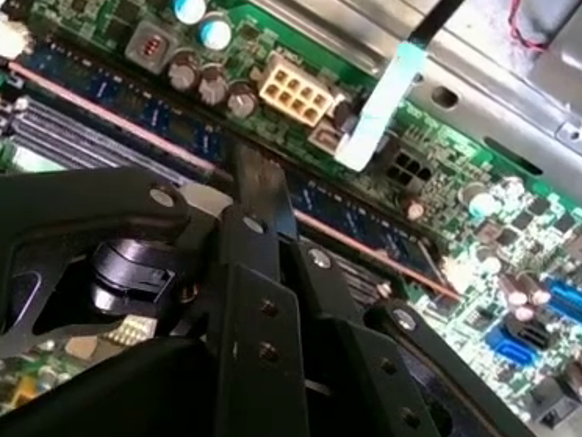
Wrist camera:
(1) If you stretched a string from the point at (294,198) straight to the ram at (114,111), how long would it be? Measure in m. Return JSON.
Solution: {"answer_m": 0.053}
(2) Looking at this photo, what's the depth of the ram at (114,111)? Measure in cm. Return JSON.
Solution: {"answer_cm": 14.7}
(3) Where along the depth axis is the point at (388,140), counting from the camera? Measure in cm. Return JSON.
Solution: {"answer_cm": 18.4}
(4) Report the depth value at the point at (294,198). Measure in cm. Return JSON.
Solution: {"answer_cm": 16.9}
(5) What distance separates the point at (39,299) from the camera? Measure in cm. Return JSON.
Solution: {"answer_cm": 9.2}
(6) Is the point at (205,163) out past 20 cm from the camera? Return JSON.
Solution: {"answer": false}
